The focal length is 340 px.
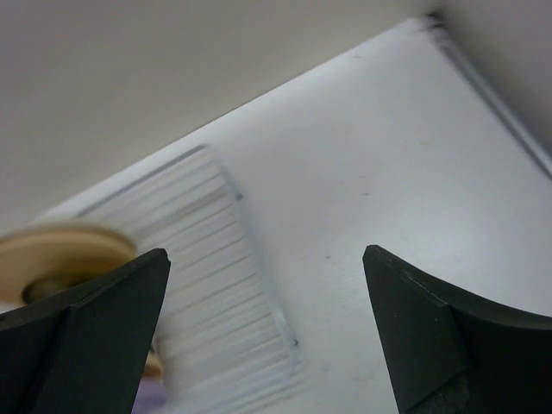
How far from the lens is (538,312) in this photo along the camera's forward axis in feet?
1.240

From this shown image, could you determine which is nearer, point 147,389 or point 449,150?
point 147,389

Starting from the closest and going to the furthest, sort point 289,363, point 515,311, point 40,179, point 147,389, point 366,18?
point 515,311
point 147,389
point 289,363
point 366,18
point 40,179

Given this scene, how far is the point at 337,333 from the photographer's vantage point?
1.430 ft

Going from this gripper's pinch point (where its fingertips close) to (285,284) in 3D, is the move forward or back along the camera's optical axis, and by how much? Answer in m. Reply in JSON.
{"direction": "forward", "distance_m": 0.328}

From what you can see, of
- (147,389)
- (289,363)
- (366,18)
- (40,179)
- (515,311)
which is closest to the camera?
(515,311)

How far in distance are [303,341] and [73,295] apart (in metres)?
0.394

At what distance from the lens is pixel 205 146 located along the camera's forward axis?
1.971 ft

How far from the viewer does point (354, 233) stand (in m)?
0.470

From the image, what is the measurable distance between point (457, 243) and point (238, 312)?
306 millimetres

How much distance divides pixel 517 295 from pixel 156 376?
0.427 m

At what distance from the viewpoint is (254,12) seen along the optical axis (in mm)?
453

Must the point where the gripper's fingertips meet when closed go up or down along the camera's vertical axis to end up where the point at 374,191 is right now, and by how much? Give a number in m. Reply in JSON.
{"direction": "up", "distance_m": 0.044}

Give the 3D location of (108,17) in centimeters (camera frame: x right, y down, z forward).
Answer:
(-20.1, -22.7, 39.9)

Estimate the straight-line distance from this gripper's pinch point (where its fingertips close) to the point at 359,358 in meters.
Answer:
0.333

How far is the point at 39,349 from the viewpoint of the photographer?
70 mm

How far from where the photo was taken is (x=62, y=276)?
1.470ft

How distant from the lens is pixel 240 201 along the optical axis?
0.542 m

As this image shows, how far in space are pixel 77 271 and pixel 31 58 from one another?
10.68 inches

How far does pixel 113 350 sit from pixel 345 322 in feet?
1.240

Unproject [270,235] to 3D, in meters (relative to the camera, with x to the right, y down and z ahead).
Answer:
(-0.011, 0.038, 0.508)

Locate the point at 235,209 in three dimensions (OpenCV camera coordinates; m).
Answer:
(-0.066, -0.001, 0.540)

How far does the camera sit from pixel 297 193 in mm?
515

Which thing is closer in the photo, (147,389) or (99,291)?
(99,291)

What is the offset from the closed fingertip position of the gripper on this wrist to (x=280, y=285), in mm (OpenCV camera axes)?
(9, 88, 329)

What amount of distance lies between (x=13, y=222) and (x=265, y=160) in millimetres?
528

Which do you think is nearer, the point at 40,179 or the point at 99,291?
the point at 99,291
